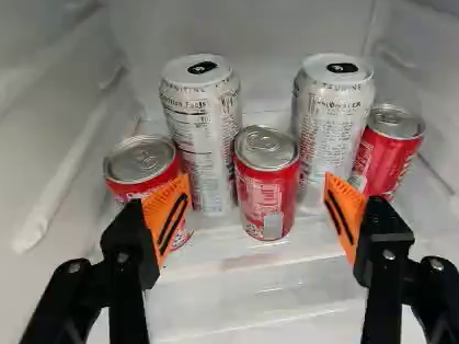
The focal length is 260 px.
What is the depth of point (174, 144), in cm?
21.8
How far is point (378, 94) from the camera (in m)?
0.410
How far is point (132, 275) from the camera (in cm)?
10.9
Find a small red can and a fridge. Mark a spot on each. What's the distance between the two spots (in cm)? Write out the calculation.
Small red can: pixel (266, 161), depth ≈ 20.0 cm
Fridge: pixel (45, 6), depth ≈ 21.5 cm
Gap in the image plane ≈ 22.6 cm
Depth gap = 21.5 − 20.0 = 1.5 cm
Straight-line distance = √(gap in the image plane² + depth gap²) = √(22.6² + 1.5²) = 22.6 cm
